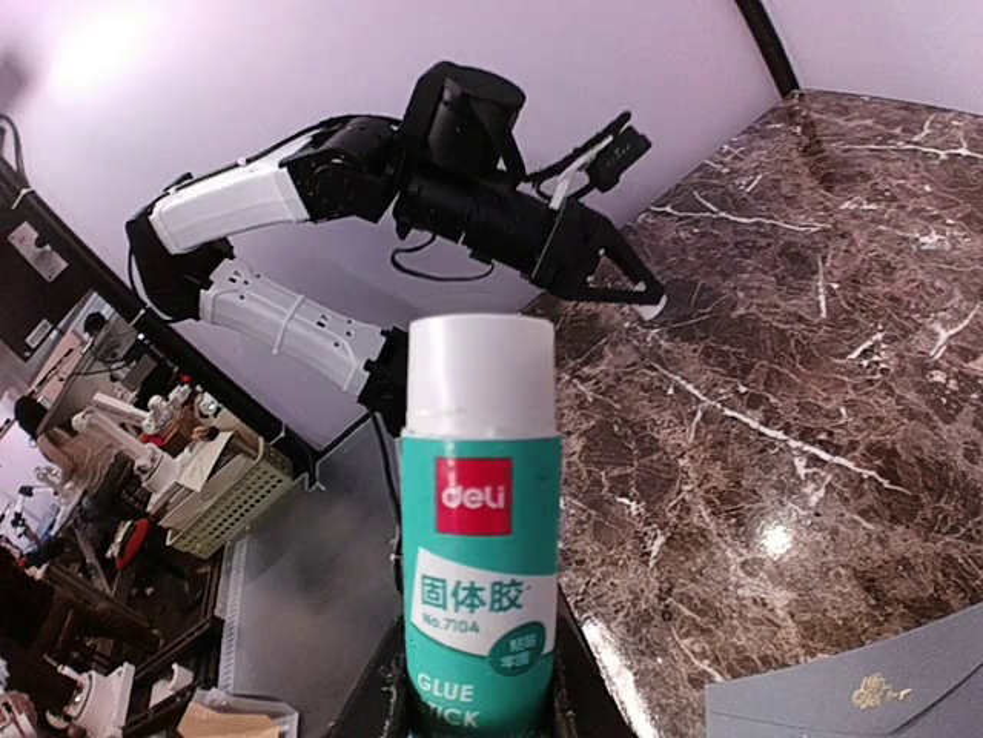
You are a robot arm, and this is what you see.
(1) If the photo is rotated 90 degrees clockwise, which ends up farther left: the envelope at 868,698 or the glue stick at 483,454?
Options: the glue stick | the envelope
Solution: the envelope
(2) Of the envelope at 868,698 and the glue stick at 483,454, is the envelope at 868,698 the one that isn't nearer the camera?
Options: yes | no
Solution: yes
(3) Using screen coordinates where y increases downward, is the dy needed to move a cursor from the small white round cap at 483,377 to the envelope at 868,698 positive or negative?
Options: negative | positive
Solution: positive
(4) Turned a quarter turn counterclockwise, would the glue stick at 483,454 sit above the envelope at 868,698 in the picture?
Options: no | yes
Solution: no
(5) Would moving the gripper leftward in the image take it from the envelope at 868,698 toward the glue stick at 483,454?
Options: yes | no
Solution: yes
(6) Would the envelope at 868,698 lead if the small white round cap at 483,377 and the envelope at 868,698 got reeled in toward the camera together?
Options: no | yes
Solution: no
